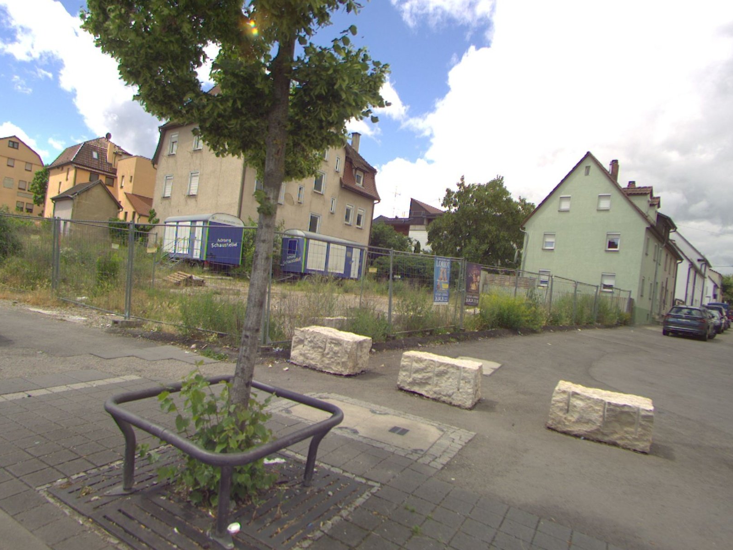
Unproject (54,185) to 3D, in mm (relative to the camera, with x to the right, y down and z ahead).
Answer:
(-42123, -11664, 59087)

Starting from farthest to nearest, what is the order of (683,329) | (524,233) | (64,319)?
(524,233), (683,329), (64,319)

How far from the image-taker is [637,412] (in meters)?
4.96

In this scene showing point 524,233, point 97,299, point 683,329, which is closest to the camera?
point 97,299

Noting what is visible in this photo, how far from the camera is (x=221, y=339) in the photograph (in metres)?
7.72

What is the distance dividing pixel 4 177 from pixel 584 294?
7980 centimetres

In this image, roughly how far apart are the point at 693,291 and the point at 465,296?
50063mm

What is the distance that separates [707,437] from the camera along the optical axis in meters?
5.83

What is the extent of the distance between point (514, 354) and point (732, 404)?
12.4ft

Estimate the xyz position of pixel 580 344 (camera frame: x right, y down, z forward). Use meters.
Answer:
(6.53, 2.07, 14.18)

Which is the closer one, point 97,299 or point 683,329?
point 97,299

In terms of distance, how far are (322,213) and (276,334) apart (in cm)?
2549

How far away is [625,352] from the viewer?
46.3 feet

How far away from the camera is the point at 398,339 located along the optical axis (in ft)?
31.9

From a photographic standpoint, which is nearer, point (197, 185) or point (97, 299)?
point (97, 299)

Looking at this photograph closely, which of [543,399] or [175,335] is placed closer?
[543,399]

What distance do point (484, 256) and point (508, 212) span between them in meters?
5.20

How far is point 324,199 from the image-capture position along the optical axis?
32.4m

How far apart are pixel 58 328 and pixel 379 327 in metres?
5.99

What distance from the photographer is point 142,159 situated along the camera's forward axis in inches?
2175

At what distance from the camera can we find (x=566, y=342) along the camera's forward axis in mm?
14129

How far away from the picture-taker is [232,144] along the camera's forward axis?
3.31 metres

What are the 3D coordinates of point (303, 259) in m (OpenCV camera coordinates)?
(-3.73, -0.85, 26.27)
